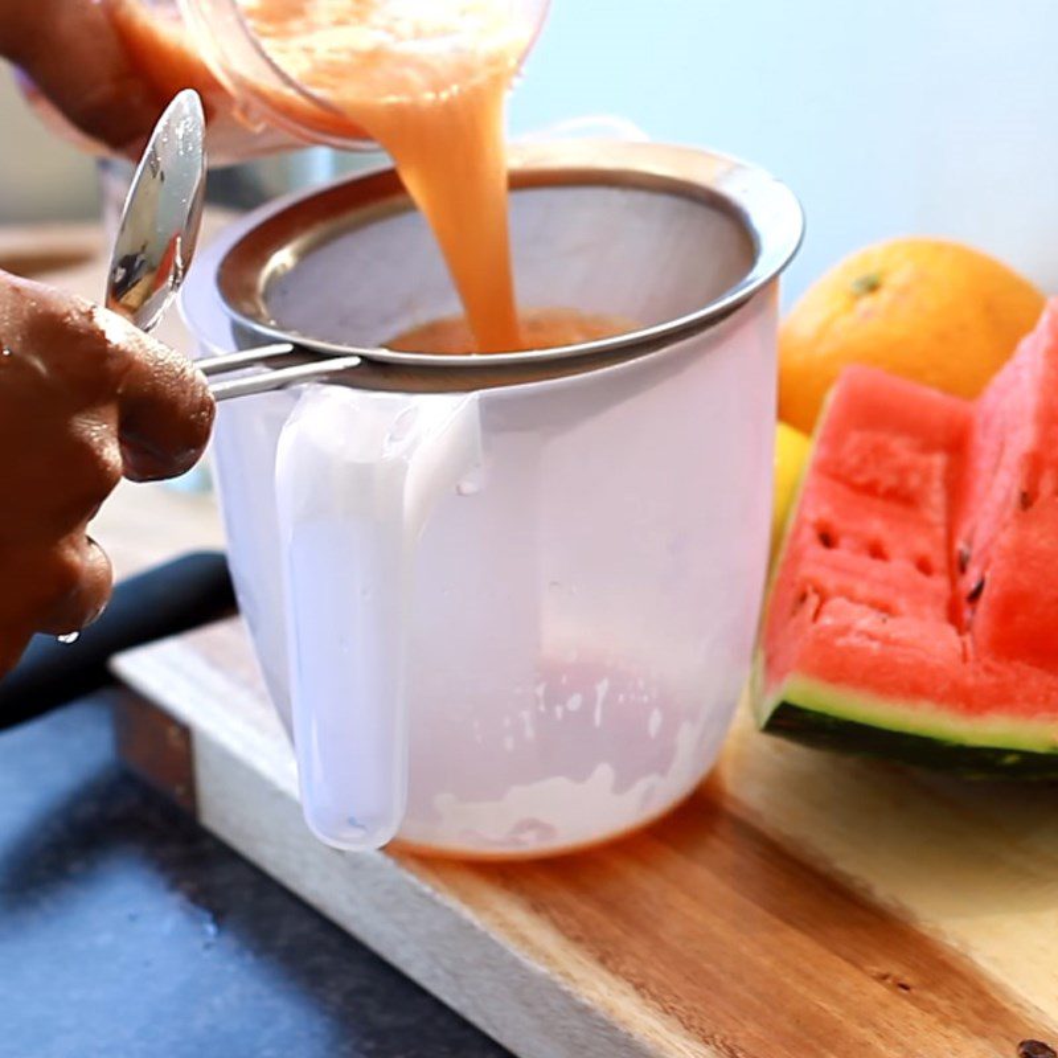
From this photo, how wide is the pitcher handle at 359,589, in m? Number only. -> 0.026
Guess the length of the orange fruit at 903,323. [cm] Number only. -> 7.8
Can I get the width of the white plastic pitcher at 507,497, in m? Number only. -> 0.131
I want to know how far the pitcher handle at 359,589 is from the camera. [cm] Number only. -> 51.2
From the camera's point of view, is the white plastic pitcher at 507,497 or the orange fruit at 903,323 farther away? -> orange fruit
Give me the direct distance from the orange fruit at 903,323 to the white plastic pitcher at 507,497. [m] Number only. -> 0.215
